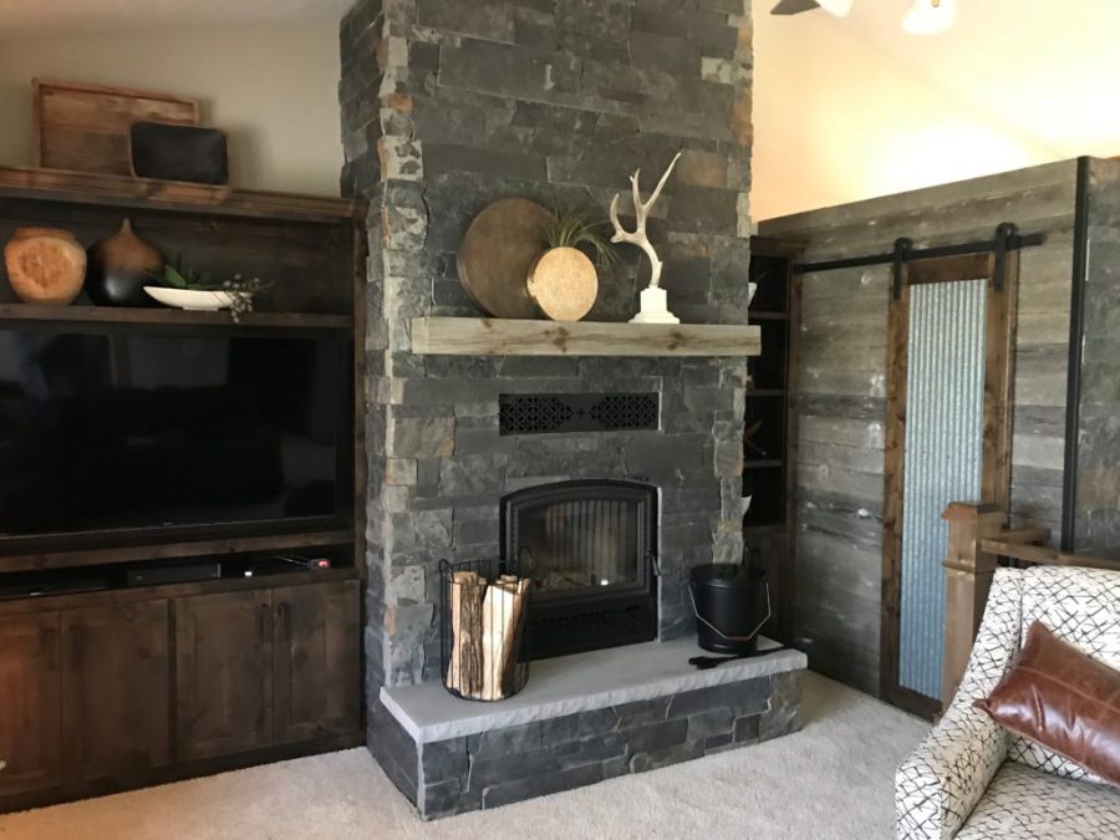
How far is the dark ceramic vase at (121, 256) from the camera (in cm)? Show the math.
Endpoints: (124, 217), (124, 306)
Real size ≈ 31.5 cm
Size in pixels = 306 - 217 = 89 px
Focal length ≈ 940 px
Depth = focal length * real size / size in pixels = 940 * 31.5 / 89 = 332.7 cm
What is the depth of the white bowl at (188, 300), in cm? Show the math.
Endpoints: (144, 292), (234, 297)
Real size ≈ 32.2 cm
Size in pixels = sqrt((234 - 144)^2 + (297 - 292)^2) = 90 px
Depth = focal length * real size / size in pixels = 940 * 32.2 / 90 = 336.3 cm
